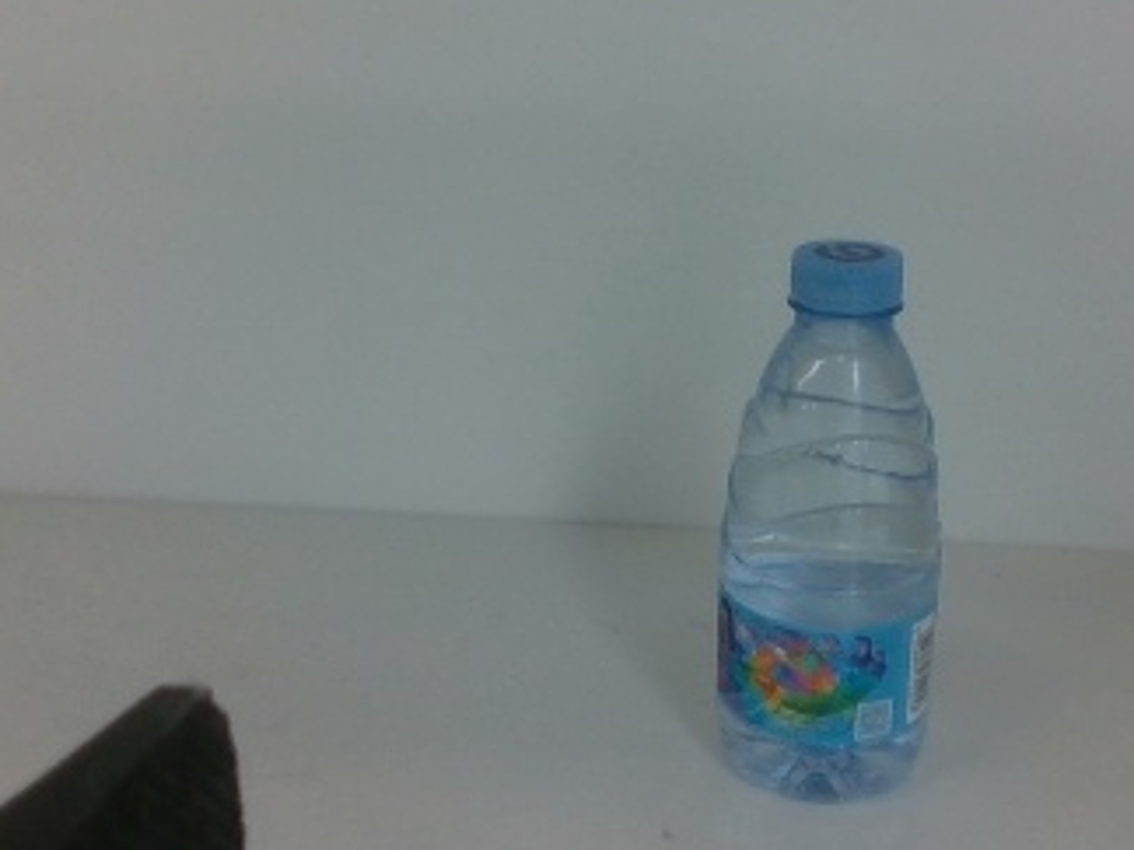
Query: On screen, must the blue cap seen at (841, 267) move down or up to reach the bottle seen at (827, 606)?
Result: down
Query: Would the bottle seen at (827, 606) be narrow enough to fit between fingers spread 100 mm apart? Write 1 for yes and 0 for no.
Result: 1
